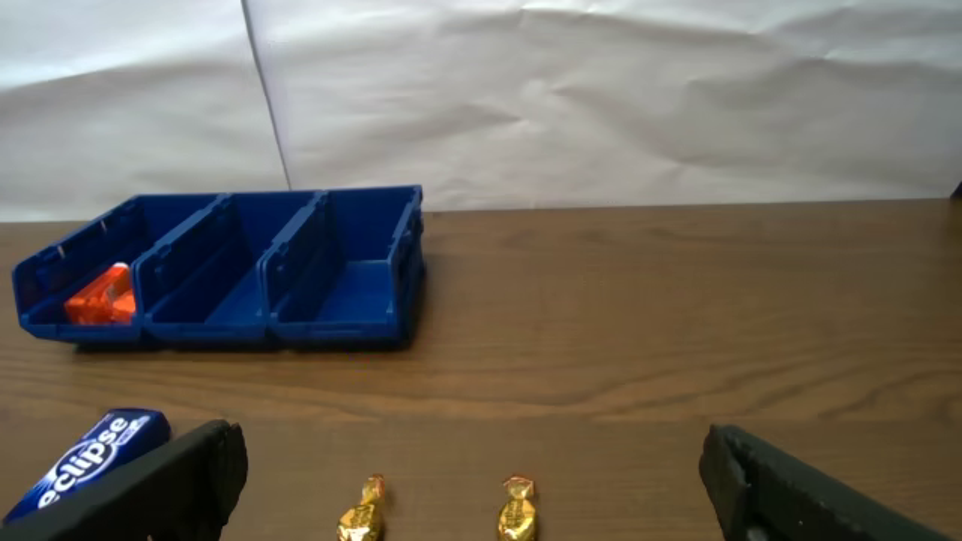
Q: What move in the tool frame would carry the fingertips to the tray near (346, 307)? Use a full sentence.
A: The hand-frame displacement from the fingertips to the tray near (346, 307) is 12.3 cm left, 15.9 cm down and 29.6 cm forward.
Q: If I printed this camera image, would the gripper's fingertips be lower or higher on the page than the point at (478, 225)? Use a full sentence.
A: In the camera image, the gripper's fingertips appear lower than the point at (478, 225).
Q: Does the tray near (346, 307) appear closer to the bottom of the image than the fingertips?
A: No.
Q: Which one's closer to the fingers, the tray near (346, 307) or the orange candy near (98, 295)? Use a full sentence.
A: Comparing distances from the fingertips to the tray near (346, 307) and to the orange candy near (98, 295), the shorter one belongs to the tray.
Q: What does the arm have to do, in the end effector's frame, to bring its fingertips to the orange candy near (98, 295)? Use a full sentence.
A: In the end effector's own frame, reaching the orange candy near (98, 295) takes a move of 31.8 cm left, 13.1 cm down and 26.7 cm forward.
